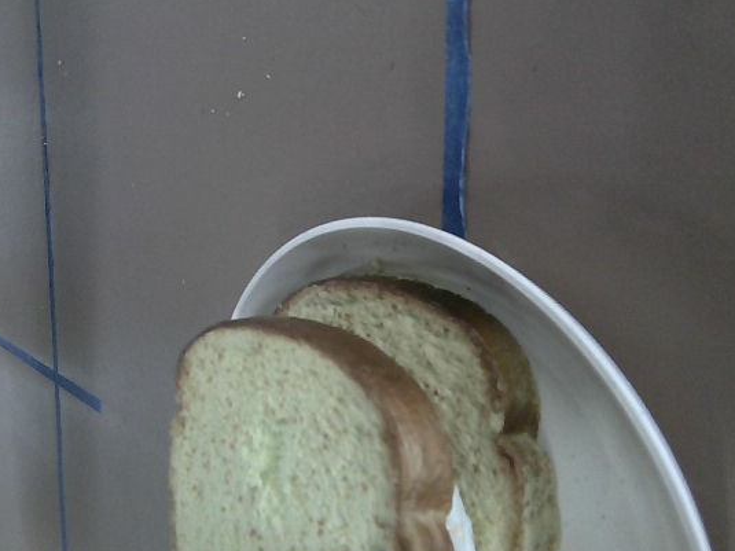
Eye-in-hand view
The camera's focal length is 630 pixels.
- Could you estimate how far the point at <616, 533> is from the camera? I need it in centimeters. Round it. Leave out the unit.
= 18
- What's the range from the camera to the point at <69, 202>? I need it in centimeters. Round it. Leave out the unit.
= 46
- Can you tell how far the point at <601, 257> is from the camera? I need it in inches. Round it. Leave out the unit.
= 7
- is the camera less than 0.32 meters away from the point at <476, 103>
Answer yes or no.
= yes
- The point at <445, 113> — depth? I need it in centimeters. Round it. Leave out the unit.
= 20
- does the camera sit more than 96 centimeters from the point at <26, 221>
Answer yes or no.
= no
